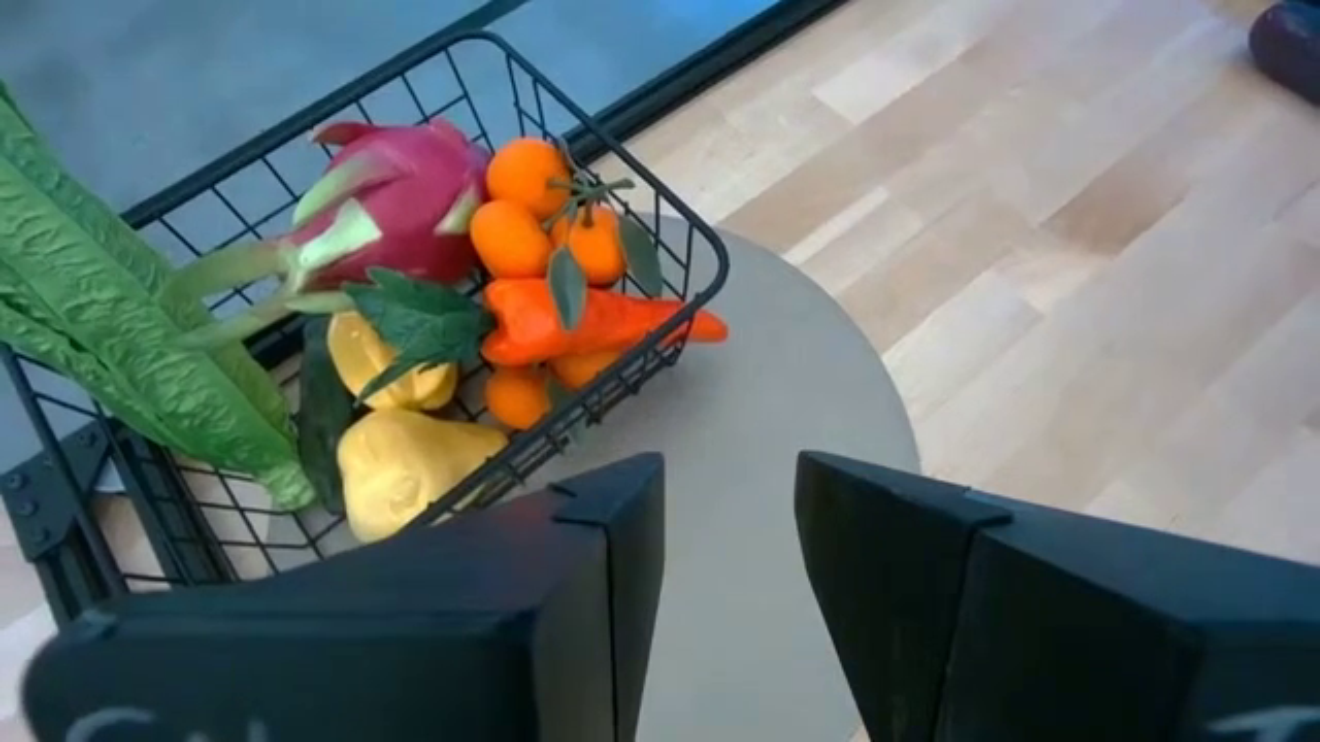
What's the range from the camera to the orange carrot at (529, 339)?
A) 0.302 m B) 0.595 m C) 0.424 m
A
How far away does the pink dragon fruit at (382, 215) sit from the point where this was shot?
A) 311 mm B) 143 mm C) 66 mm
A
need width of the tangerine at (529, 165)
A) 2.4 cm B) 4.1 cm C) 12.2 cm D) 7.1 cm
B
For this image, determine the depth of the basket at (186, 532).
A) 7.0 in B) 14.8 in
B
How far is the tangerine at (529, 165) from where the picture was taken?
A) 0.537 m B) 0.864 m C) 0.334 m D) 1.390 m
C
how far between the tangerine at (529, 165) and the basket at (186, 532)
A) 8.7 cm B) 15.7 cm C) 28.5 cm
C
